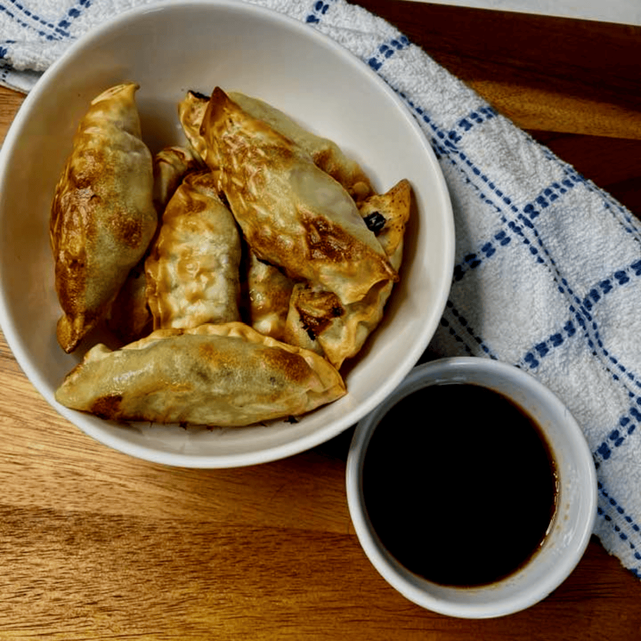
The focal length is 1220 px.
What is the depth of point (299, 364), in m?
0.354
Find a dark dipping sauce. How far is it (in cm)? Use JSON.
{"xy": [459, 485], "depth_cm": 39.8}
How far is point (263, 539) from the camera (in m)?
0.399
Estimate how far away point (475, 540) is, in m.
0.396
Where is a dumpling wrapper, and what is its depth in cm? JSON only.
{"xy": [202, 378], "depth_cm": 35.0}
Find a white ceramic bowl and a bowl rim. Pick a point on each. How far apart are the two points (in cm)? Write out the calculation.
White ceramic bowl: at (567, 500), depth: about 39.0 cm
Bowl rim: at (395, 568), depth: about 37.9 cm
Difference in the image plane: about 5.9 cm
Depth difference = 39.0 - 37.9 = 1.1 cm
Distance = sqrt(difference in the image plane^2 + depth difference^2) = sqrt(5.9^2 + 1.1^2) = 6.0 cm
